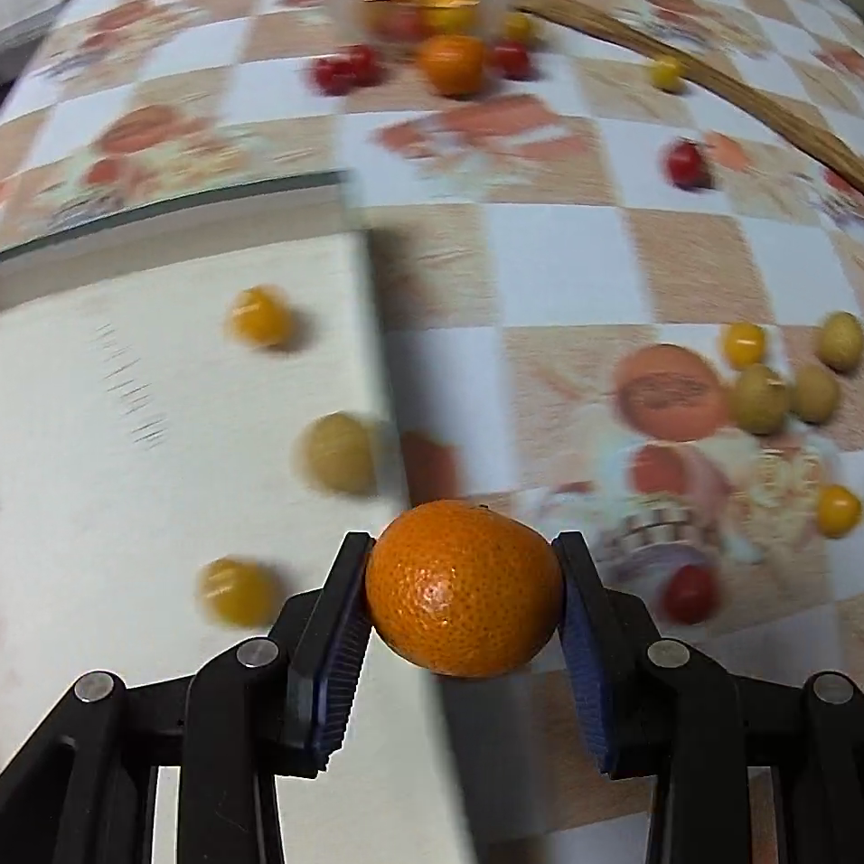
Input: Would a gripper entering from the right border of the photo reach the red tomato @ (692, 596) sooner than one entering from the left border?
Output: Yes.
Input: If the red tomato @ (692, 596) is struck on the side facing away from the orange @ (461, 584), which way does it get knocked from the camera's view, right or left?
Output: Left.
Input: With fake shallow focus locked on the nearest part of the scene, which of the red tomato @ (692, 596) or the orange @ (461, 584) would look softer?
Output: The red tomato.
Input: Which way should the camera turn, right or left, for the white tray @ (85, 384) to leave the frame before whatever is at the centre of the current view does?
Output: Right.
